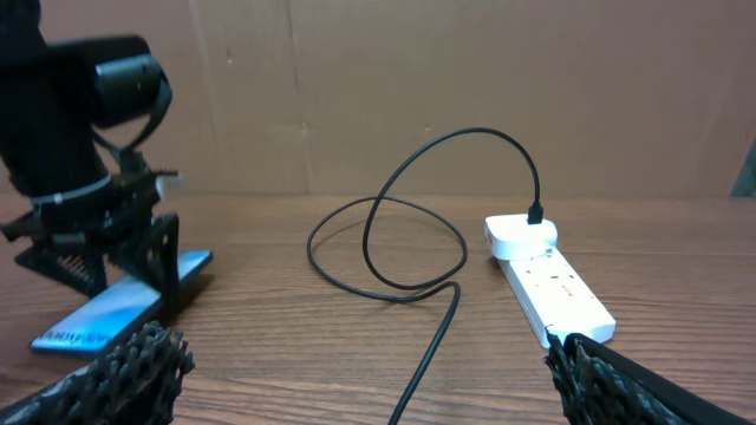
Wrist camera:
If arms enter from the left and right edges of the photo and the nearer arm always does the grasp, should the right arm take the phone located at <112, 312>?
no
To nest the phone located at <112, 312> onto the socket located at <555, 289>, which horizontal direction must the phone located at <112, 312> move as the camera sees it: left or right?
right
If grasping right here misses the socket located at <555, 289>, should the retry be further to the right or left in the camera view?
right
